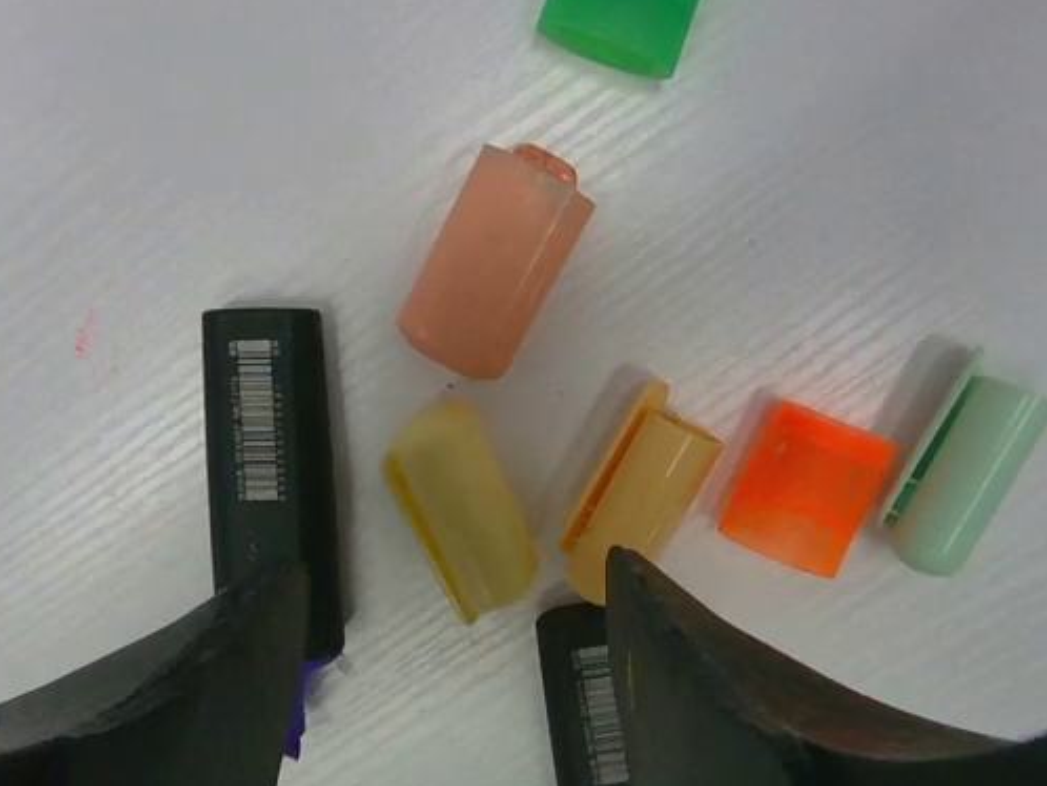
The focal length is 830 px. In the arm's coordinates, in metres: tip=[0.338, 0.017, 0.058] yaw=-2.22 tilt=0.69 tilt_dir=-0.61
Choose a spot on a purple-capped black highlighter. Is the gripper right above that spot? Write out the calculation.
Purple-capped black highlighter: at (274, 463)
Where the gripper would land: (460, 546)
Gap right in the image ≈ -0.037 m
Gap up in the image ≈ 0.017 m
Image right, in the arm's axes = (cos(yaw), sin(yaw)) = (cos(-2.22), sin(-2.22)) = (-0.605, -0.797)
Image up, in the arm's axes = (-sin(yaw), cos(yaw)) = (0.797, -0.605)
Move = gap right × image right + gap up × image up = -0.037 × (-0.605, -0.797) + 0.017 × (0.797, -0.605) = (0.036, 0.019) m
Target = tip + move = (0.338, 0.017) + (0.036, 0.019) = (0.374, 0.036) m
Length of the move = √(0.036² + 0.019²) = 0.041 m
Lined up (within 0.02 m)? 0.041 ≥ 0.02, so no
